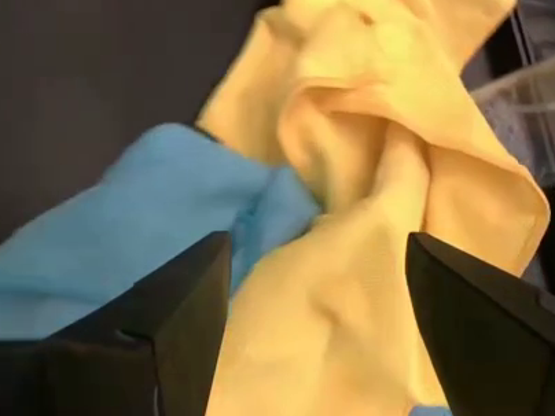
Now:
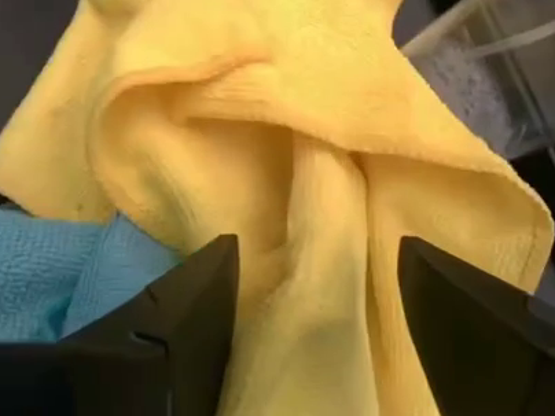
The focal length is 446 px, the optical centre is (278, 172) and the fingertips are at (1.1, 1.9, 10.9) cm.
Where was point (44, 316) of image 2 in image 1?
[242, 213]
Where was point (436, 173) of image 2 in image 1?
[479, 170]
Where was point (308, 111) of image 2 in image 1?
[408, 116]
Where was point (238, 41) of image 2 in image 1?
[371, 69]
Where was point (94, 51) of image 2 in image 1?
[267, 56]
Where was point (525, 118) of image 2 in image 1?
[545, 163]
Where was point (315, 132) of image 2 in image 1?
[410, 127]
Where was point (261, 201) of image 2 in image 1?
[362, 169]
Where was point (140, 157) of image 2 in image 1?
[301, 129]
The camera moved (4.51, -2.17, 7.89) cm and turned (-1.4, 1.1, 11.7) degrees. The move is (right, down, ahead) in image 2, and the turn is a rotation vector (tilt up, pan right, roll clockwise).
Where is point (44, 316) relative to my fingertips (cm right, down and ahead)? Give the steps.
Match in image 1: (242, 213)
Lens distortion: small
Corrected for the turn = (242, 213) rotated by (1.4, -1.1, -11.7) degrees = (241, 209)
Disparity in x = 241 - 44 = 197 px
Pixels from centre = 241 - 278 = -37 px
Depth = (focal length * move right - pixels from centre * move ahead) / disparity = (446 * 4.51 - (-37) * 7.89) / 197 = (2011.46 - (-291.93)) / 197 = 2303.39 / 197 = 11.7 cm
Right of the camera = (x - centre x) * depth / focal length = (44 - 278) * 11.7 / 446 = -6.1 cm
Down from the camera = (y - centre y) * depth / focal length = (316 - 172) * 11.7 / 446 = 3.8 cm
Offset = (right, down, depth) - fingertips = (-6.1, 3.8, 11.7) - (1.1, 1.9, 10.9) = (-7.2, 1.9, 0.8) cm
Between the fingers? no
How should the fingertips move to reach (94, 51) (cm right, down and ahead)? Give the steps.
Match in image 1: (267, 56)
Lens distortion: small
Corrected for the turn = (267, 56) rotated by (1.4, -1.1, -11.7) degrees = (234, 50)
Disparity in x = 234 - 94 = 140 px
Pixels from centre = 234 - 278 = -44 px
Depth = (focal length * move right - pixels from centre * move ahead) / disparity = (446 * 4.51 - (-44) * 7.89) / 140 = (2011.46 - (-347.16)) / 140 = 2358.62 / 140 = 16.8 cm
Right of the camera = (x - centre x) * depth / focal length = (94 - 278) * 16.8 / 446 = -6.9 cm
Down from the camera = (y - centre y) * depth / focal length = (51 - 172) * 16.8 / 446 = -4.6 cm
Offset = (right, down, depth) - fingertips = (-6.9, -4.6, 16.8) - (1.1, 1.9, 10.9) = (-8.0, -6.5, 5.9) cm
Between the fingers? no
